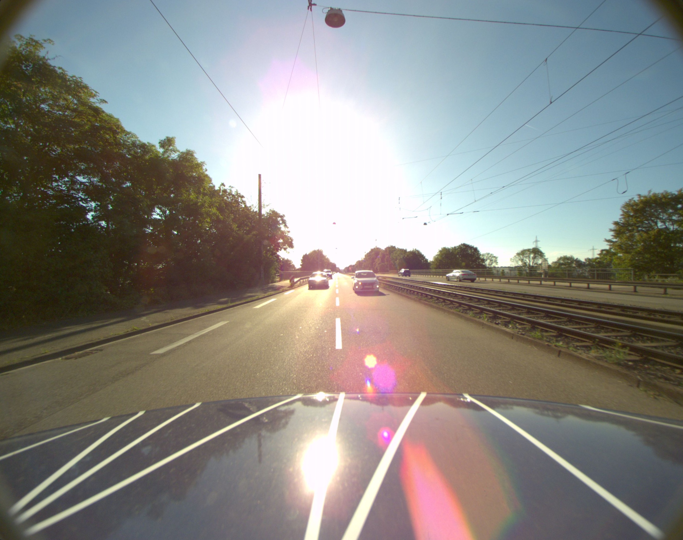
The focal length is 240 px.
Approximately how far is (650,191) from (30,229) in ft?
125

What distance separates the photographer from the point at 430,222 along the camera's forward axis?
121ft

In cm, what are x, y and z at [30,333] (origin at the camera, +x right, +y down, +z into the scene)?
(-868, 169, 665)

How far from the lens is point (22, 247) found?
7.03 metres

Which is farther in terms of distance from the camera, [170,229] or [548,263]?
[548,263]

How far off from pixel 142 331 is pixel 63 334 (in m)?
1.91

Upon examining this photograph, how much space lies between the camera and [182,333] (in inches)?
274

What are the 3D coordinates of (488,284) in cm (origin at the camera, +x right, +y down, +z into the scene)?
(1520, 120, 2496)

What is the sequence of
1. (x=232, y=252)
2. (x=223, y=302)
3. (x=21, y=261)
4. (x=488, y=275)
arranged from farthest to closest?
(x=488, y=275)
(x=232, y=252)
(x=223, y=302)
(x=21, y=261)

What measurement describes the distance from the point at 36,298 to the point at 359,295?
42.8 feet

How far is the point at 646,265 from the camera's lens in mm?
19202

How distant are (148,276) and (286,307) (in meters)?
12.7

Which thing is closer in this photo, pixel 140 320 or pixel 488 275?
pixel 140 320

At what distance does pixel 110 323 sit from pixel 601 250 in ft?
120

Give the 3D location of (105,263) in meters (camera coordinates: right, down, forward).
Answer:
(-9.23, -0.36, 9.33)

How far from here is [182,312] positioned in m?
9.75

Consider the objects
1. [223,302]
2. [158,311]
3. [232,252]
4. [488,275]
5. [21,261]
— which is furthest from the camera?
[488,275]

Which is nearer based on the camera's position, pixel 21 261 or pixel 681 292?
pixel 21 261

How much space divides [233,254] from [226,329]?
1328 cm

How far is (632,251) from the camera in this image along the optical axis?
20.0m

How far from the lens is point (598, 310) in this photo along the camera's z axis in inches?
330

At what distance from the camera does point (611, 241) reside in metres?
22.1

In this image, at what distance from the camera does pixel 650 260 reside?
1855cm
